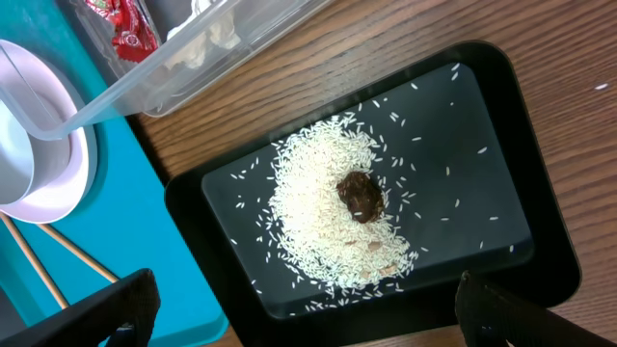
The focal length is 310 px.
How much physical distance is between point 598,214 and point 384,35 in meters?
0.201

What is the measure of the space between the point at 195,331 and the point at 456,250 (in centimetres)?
28.5

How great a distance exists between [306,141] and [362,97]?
0.187 feet

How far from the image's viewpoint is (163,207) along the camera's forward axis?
314 mm

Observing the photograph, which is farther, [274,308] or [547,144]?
[274,308]

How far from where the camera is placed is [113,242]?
34.3 cm

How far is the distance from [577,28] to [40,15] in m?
0.426

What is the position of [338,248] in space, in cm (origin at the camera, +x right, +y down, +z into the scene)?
(2.9, 6.7, 27.5)

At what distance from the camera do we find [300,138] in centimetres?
25.8

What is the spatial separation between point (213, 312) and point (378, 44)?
0.308 m

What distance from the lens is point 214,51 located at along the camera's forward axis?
23.2 centimetres

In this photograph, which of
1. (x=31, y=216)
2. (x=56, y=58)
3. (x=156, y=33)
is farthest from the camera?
(x=31, y=216)

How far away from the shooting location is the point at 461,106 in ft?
0.733

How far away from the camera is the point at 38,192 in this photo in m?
0.340

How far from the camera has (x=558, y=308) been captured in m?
0.246

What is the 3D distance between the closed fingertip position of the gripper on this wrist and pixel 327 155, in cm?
16.9

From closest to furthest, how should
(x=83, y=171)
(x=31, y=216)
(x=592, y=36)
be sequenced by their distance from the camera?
1. (x=592, y=36)
2. (x=83, y=171)
3. (x=31, y=216)

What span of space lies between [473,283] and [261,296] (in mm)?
262

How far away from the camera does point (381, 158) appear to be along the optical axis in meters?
0.247

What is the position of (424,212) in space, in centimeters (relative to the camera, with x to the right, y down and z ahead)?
(9.5, 3.2, 25.0)

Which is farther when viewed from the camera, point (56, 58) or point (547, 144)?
point (56, 58)

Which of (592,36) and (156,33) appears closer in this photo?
(592,36)

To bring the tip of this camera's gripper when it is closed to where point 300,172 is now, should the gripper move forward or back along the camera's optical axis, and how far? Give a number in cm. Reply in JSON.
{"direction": "forward", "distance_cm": 17.1}

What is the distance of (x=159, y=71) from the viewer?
0.182 meters

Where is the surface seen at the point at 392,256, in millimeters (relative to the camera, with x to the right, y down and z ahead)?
(74, 72, 266)

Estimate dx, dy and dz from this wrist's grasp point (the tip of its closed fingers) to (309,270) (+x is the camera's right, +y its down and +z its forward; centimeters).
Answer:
(0.4, 5.6, 19.5)

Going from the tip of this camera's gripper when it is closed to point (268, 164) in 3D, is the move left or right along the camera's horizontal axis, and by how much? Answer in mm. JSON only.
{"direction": "left", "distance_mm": 32}
